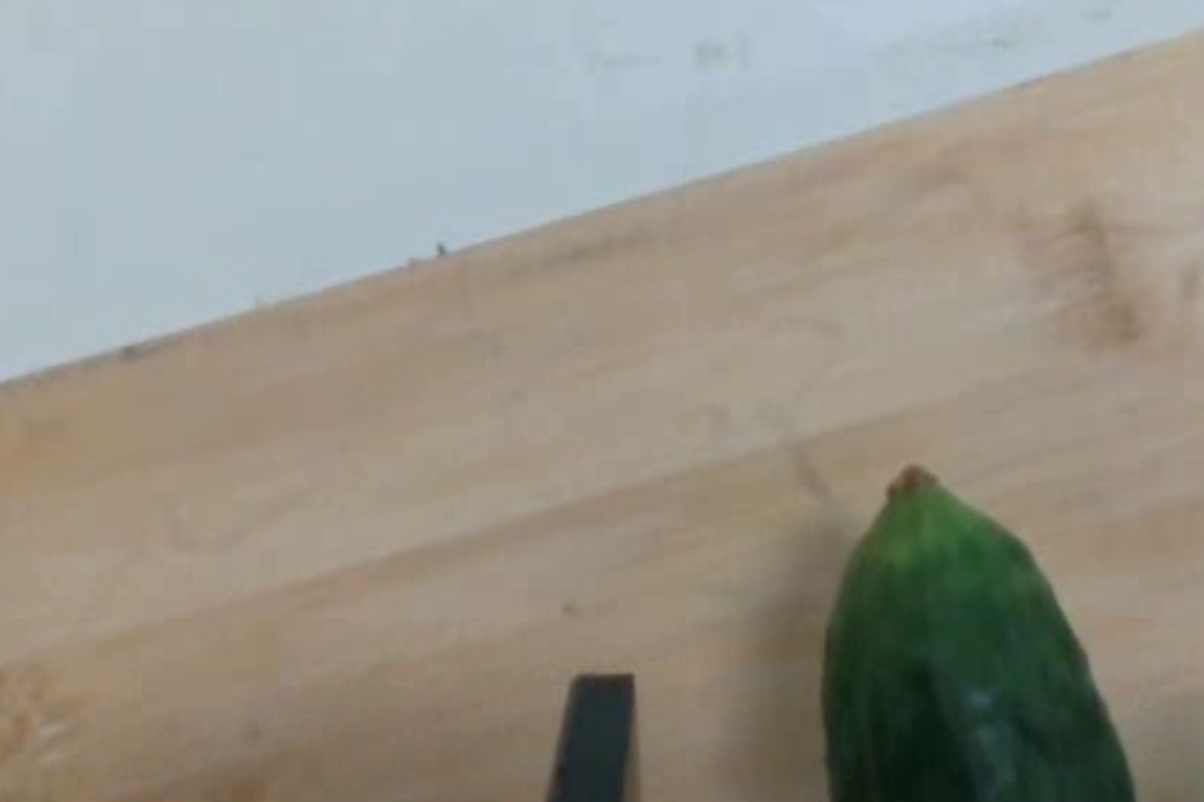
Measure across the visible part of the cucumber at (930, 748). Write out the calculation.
True span ≈ 3.5 cm
Endpoints: (827, 772), (1106, 710)
Span in the image = √((1106 − 827)² + (772 − 710)²) = 286 px
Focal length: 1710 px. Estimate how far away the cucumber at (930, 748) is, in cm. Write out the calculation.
Distance from the camera = focal length × true span ÷ span in the image = 1710 × 3.5 ÷ 286 = 20.9 cm
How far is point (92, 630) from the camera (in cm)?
26.1
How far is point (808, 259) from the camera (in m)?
0.260
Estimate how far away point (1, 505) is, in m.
0.268
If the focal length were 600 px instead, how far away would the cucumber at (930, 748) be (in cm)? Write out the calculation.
Distance from the camera = focal length × true span ÷ span in the image = 600 × 3.5 ÷ 286 = 7.3 cm
